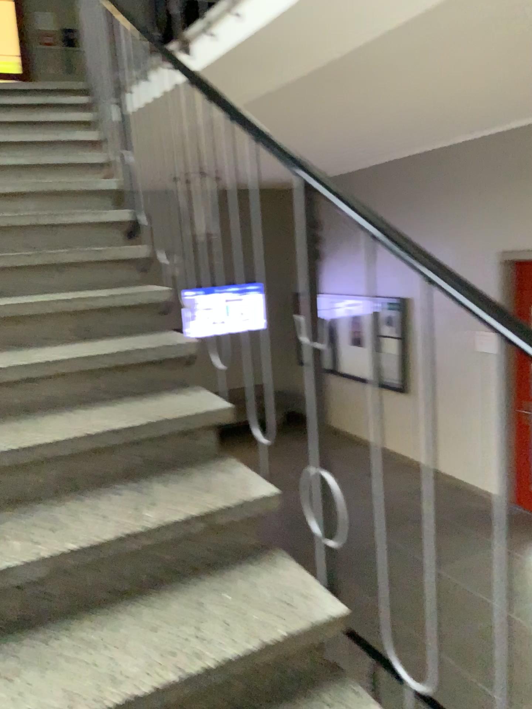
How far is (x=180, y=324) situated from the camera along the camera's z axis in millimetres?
1899

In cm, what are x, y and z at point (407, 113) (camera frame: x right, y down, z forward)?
(97, -159, 402)

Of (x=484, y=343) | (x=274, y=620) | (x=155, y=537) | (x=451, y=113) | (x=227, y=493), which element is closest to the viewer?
(x=484, y=343)

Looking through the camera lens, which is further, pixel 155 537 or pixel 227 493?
pixel 227 493

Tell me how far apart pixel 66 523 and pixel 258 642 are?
518 millimetres

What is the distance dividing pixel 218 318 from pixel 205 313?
7 cm

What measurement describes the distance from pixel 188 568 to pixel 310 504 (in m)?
0.34

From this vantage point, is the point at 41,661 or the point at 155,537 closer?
the point at 41,661

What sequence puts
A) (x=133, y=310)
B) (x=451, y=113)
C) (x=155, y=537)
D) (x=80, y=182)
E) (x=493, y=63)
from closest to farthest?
(x=155, y=537)
(x=133, y=310)
(x=80, y=182)
(x=493, y=63)
(x=451, y=113)

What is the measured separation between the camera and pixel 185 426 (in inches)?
66.5

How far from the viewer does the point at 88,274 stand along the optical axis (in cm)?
238

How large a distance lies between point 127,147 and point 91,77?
0.46 m

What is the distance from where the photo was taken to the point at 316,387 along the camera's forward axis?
1.31m

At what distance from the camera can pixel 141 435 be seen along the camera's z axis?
1.64 metres

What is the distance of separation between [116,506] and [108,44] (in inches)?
91.4

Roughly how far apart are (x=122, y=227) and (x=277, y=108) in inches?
62.5

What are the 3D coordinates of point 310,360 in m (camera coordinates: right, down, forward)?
(0.10, 0.03, 1.29)

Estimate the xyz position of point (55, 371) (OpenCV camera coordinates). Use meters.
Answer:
(-0.64, 0.07, 1.81)

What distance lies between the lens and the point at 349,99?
357 cm

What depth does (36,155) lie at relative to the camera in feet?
10.4

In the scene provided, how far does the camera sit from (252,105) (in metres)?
3.63

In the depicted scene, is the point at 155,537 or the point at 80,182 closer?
the point at 155,537

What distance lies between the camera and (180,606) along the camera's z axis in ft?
4.24
